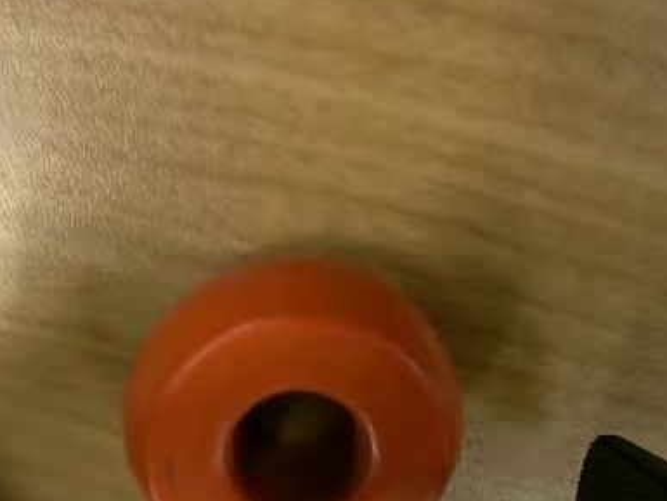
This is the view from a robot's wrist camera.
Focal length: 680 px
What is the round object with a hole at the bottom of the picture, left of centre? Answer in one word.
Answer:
Ring
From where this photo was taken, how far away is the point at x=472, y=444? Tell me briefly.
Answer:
Somewhere near 10.6cm.
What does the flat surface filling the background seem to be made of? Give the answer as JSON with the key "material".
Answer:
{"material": "wood or wood-look laminate"}
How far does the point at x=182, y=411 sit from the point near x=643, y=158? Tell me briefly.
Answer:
It's about 7.0cm.
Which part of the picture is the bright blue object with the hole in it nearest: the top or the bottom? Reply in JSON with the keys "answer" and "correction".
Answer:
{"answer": "bottom", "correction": "The object with the hole is orange-red, not bright blue."}
